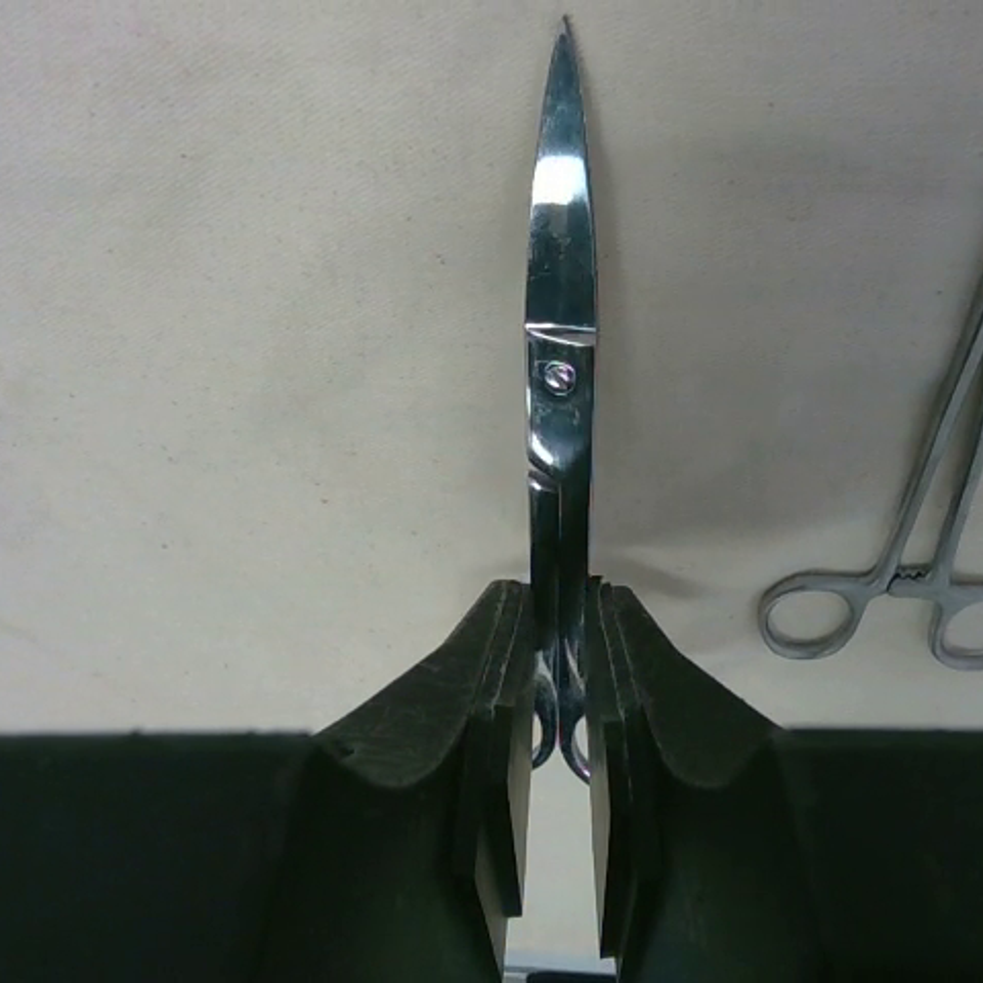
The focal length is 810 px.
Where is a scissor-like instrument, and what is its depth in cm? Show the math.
Pixel: (560, 254)
Opposite edges: (527, 400), (592, 400)
Apparent size = 592 - 527 = 65 px
Physical size ≈ 1.0 cm
Distance from the camera = focal length × physical size / apparent size = 810 × 1.0 / 65 = 12.5 cm
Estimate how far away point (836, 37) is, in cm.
9.8
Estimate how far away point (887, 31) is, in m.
0.10
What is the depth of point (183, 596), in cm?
17.7
